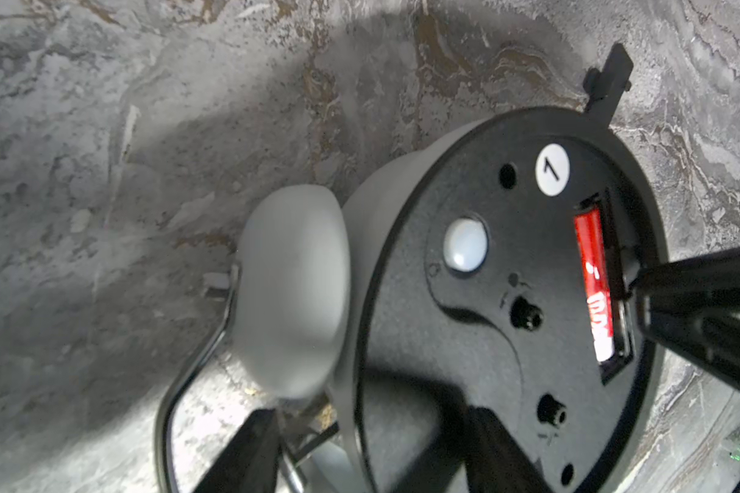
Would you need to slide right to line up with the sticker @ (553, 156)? yes
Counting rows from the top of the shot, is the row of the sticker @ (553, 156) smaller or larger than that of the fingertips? smaller
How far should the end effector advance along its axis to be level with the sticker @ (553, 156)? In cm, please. 3.8 cm
